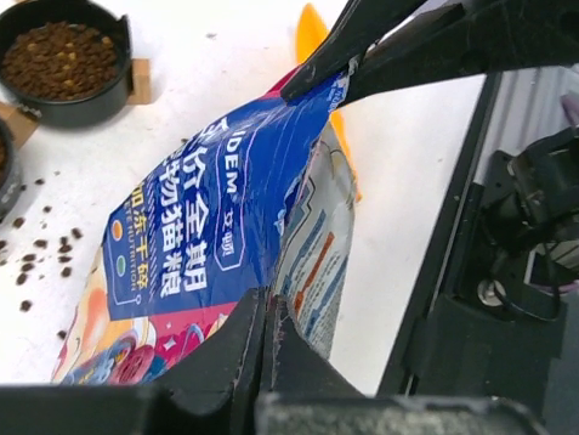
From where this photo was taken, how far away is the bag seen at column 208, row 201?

7.5 inches

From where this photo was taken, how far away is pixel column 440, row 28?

5.5 inches

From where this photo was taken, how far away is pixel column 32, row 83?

17.6 inches

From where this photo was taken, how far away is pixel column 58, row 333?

15.3 inches

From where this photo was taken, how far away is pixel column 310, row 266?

9.6 inches

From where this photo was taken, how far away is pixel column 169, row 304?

8.1 inches

